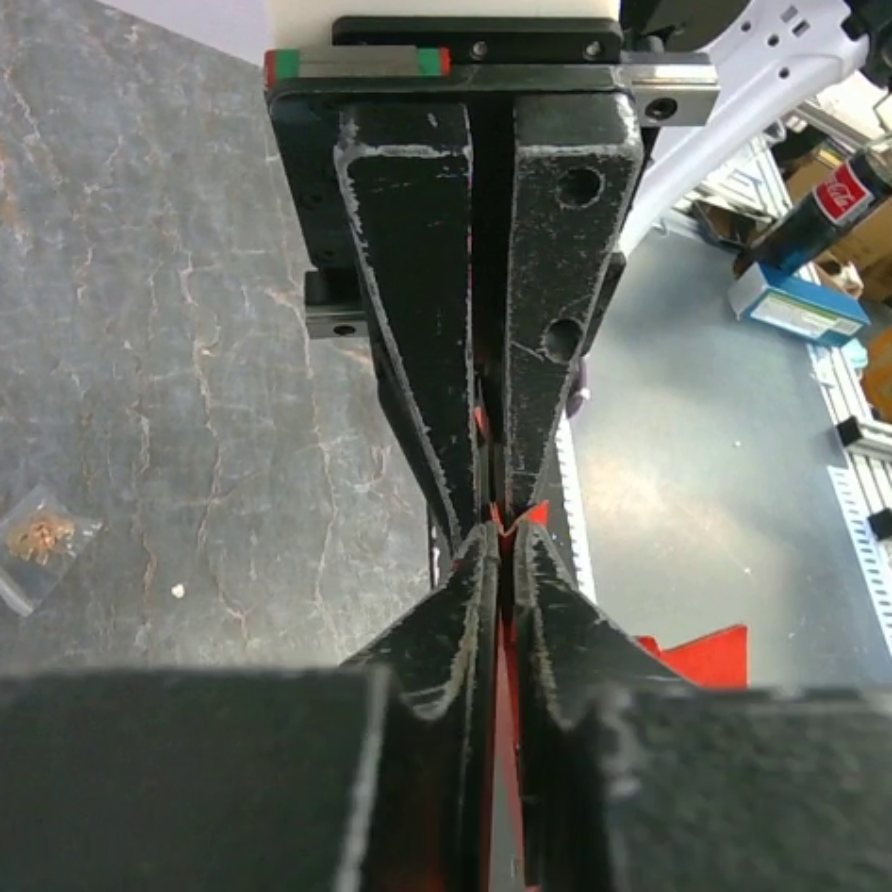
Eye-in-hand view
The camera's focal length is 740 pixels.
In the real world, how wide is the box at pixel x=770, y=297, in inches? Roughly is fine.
Approximately 2in.

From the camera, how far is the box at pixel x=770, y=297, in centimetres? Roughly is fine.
Approximately 81cm.

